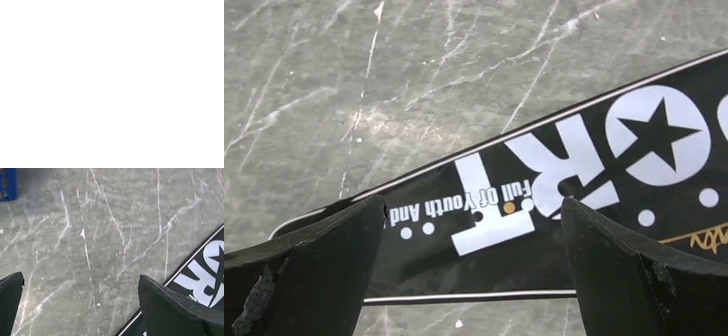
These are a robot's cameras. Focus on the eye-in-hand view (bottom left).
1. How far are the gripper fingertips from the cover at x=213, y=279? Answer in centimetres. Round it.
approximately 44 cm
